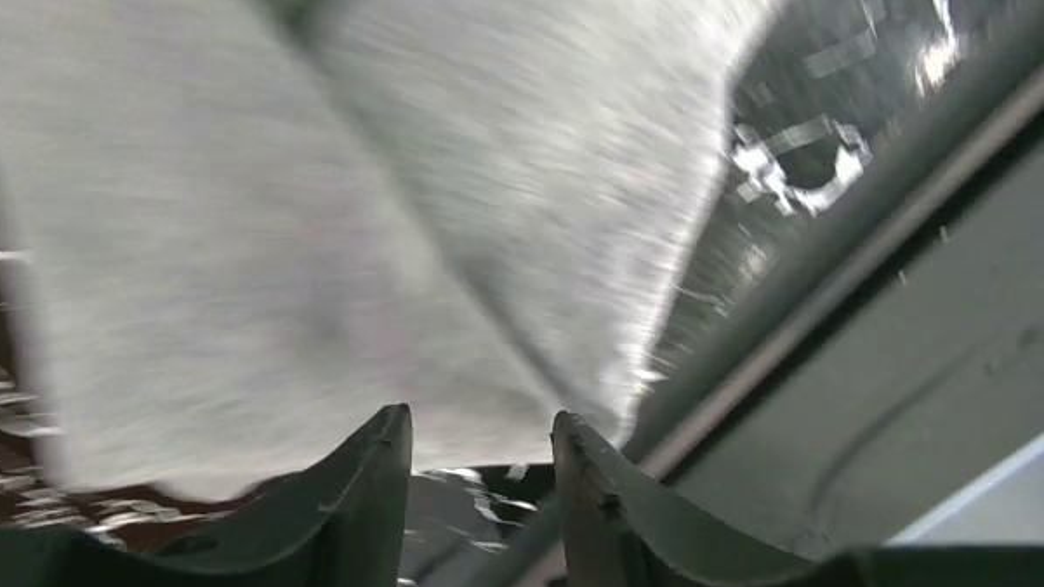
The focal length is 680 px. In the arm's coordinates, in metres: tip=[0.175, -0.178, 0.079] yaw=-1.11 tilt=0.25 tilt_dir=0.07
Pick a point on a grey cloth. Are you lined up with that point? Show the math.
Grey cloth: at (436, 207)
Going straight down, the gripper lands at: (466, 298)
Error right in the picture ≈ -0.007 m
Error up in the picture ≈ 0.026 m
Picture right, in the arm's axes = (cos(yaw), sin(yaw)) = (cos(-1.11), sin(-1.11)) = (0.445, -0.896)
Picture up, in the arm's axes = (-sin(yaw), cos(yaw)) = (0.896, 0.445)
Move = error right * picture right + error up * picture up = -0.007 * (0.445, -0.896) + 0.026 * (0.896, 0.445) = (0.020, 0.018) m
New position = tip + move = (0.175, -0.178) + (0.020, 0.018) = (0.195, -0.160) m
Length of the move = sqrt(0.020^2 + 0.018^2) = 0.027 m
Lined up (within 0.02 m)? 0.027 >= 0.02, so no
